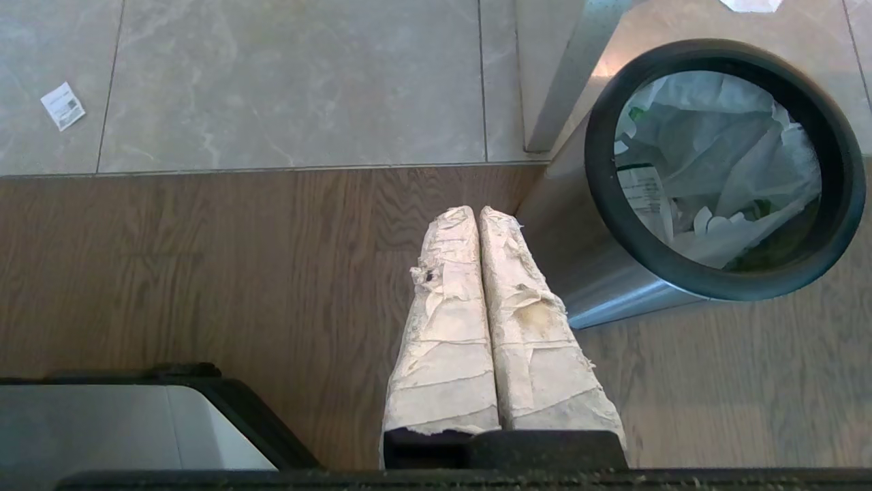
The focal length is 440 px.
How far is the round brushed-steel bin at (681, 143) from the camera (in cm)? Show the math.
True span: about 20.0 cm
Edges: (666, 45), (707, 299)
Span in pixels = sqrt((707 - 666)^2 + (299 - 45)^2) = 257 px
Depth = focal length * true span / span in pixels = 440 * 20.0 / 257 = 34.2 cm
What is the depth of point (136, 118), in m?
0.711
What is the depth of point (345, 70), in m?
0.725
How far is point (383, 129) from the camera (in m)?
0.700
